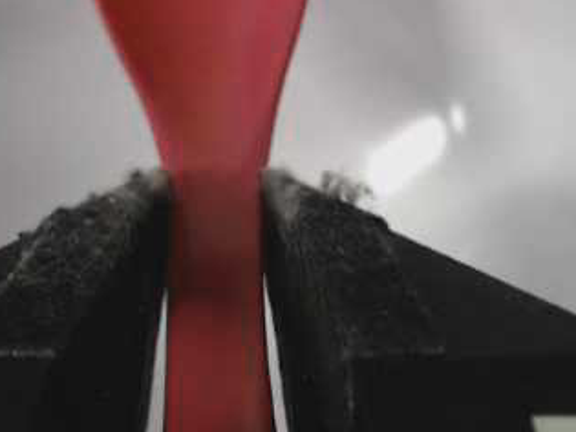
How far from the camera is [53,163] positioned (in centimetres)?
23.6

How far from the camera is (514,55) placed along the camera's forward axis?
0.708 ft

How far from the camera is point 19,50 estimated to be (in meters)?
0.23

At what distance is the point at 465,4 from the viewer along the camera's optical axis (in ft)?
0.72

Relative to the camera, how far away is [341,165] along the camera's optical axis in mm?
236

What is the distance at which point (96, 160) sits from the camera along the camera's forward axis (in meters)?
0.24

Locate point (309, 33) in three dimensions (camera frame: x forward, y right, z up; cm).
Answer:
(23.3, 0.4, 3.6)

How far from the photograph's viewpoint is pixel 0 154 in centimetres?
23.1

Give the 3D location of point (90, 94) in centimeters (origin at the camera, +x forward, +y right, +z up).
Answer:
(23.5, -3.9, 2.4)

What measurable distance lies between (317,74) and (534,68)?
44 millimetres

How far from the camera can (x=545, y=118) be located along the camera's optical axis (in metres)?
0.21

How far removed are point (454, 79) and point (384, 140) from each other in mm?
18

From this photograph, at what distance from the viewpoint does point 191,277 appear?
161mm

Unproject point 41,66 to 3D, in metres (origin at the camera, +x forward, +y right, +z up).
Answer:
(0.231, -0.049, 0.029)
